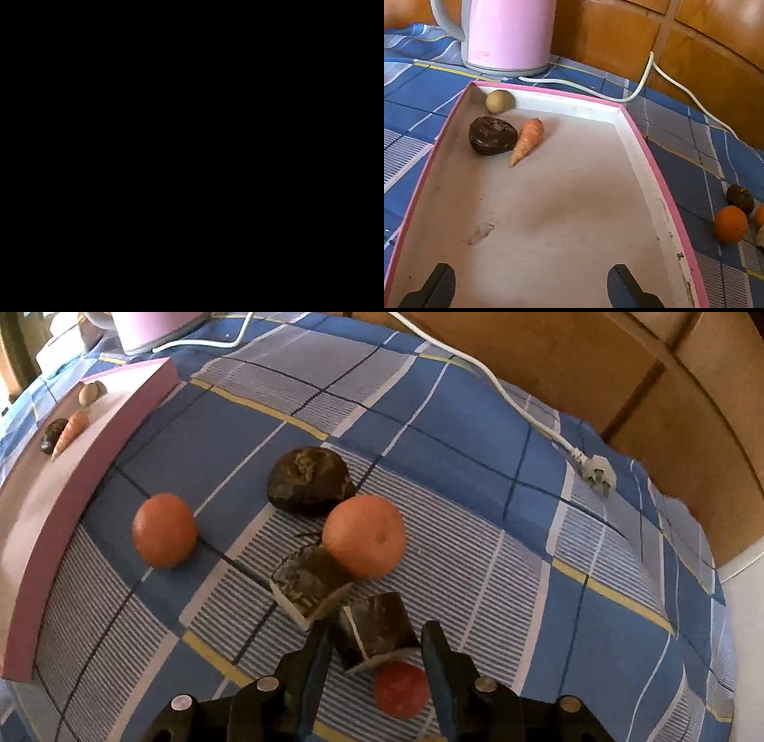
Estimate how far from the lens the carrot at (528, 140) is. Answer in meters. 0.234 m
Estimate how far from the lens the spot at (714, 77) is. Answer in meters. 0.481 m
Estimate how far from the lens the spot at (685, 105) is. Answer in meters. 0.492 m
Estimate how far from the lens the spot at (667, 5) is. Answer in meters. 0.435 m
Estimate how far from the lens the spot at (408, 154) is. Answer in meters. 0.205 m
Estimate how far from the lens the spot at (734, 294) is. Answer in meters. 0.185 m
